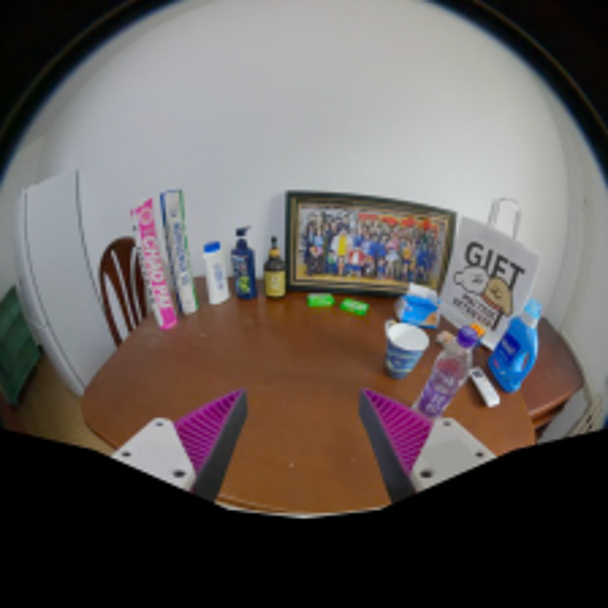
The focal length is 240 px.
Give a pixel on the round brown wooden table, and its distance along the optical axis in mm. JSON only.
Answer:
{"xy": [286, 381], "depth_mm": 501}

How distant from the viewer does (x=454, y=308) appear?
0.68m

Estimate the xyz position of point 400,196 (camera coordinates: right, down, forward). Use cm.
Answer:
(33.5, -37.4, 73.0)

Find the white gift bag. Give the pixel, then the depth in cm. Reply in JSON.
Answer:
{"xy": [492, 280], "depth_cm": 53.2}

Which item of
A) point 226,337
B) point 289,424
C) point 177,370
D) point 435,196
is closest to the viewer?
point 289,424

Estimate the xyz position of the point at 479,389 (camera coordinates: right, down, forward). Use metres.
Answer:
(0.431, 0.216, 0.437)

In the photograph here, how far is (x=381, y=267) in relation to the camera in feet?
2.60

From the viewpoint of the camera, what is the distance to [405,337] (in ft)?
1.71

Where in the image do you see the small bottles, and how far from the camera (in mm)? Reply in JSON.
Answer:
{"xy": [240, 267], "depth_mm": 723}

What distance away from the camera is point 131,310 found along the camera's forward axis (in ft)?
3.25

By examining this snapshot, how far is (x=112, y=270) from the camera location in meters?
0.88

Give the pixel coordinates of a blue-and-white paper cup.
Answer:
(405,348)

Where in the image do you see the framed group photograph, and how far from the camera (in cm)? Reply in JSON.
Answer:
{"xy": [373, 242], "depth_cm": 76.6}

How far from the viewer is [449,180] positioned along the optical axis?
2.213 ft

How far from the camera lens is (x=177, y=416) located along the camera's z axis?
0.39 m

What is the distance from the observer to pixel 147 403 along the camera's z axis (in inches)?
15.88

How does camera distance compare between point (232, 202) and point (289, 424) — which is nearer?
point (289, 424)

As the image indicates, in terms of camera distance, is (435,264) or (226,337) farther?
(435,264)

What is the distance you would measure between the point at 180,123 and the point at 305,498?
116.2cm

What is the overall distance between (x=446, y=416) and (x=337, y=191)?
0.74 meters

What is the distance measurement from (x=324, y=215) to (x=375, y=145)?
0.32 m

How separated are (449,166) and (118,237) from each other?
4.794ft
